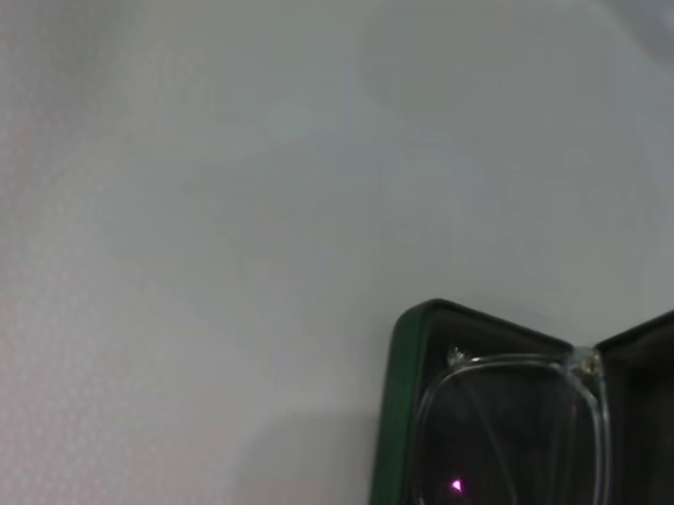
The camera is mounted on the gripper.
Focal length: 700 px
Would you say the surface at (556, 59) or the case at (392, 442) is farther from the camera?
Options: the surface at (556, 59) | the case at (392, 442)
the surface at (556, 59)
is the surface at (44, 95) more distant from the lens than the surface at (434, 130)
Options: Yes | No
No
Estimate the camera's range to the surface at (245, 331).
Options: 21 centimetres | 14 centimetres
21 centimetres
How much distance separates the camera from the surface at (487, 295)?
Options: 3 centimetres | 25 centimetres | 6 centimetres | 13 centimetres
25 centimetres
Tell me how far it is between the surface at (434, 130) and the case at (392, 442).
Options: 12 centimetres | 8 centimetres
12 centimetres
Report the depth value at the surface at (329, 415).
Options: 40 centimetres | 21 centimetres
21 centimetres
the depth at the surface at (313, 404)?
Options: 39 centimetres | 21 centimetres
21 centimetres
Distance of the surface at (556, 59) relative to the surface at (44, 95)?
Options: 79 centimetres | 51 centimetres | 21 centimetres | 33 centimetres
21 centimetres
